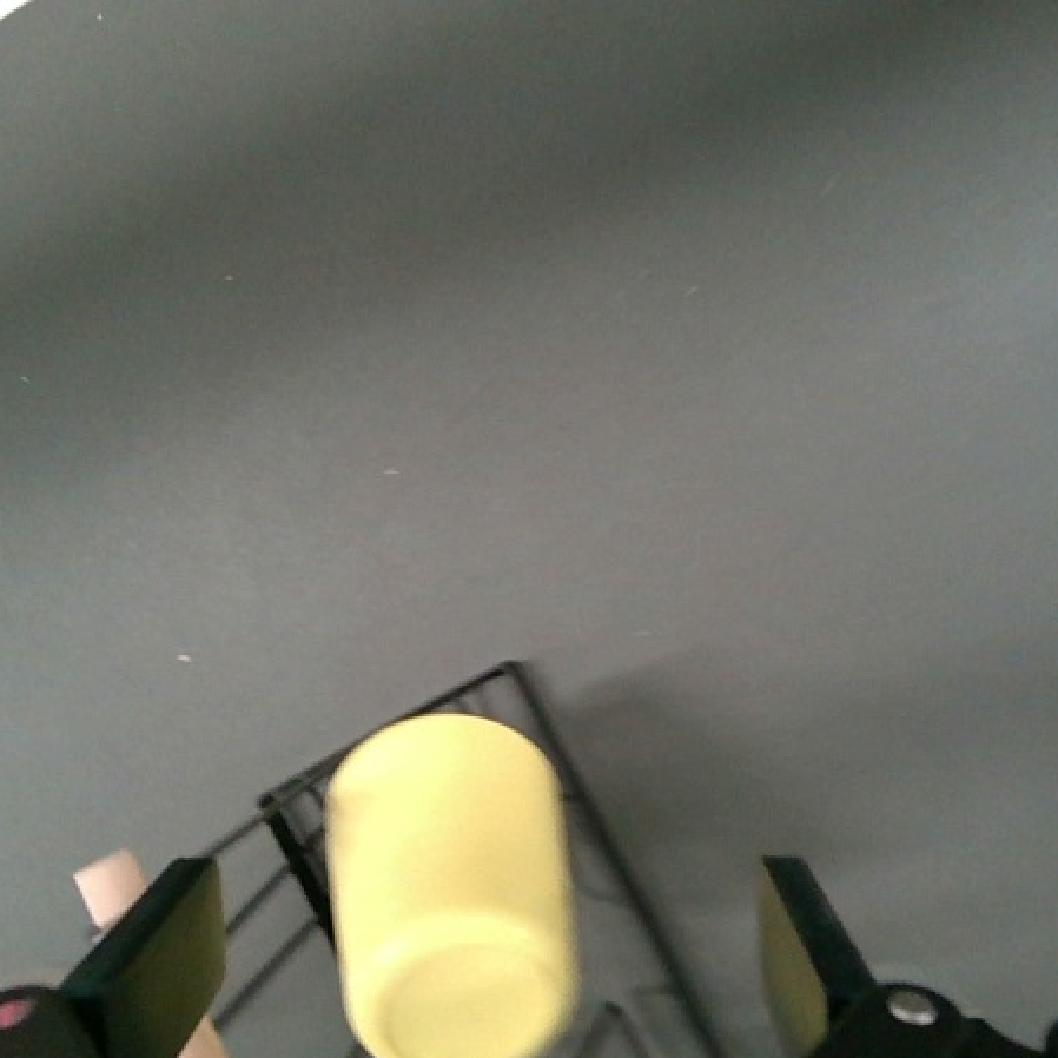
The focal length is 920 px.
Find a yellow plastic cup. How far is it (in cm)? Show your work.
Position in the image: (444, 811)
Endpoints: (334, 909), (569, 890)
Apparent span = sqrt((569 - 334)^2 + (909 - 890)^2) = 236 px
True span: about 6.3 cm
Depth = focal length * true span / apparent span = 920 * 6.3 / 236 = 24.6 cm
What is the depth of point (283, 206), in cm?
37.9
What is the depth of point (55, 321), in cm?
40.7
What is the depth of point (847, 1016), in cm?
10.5
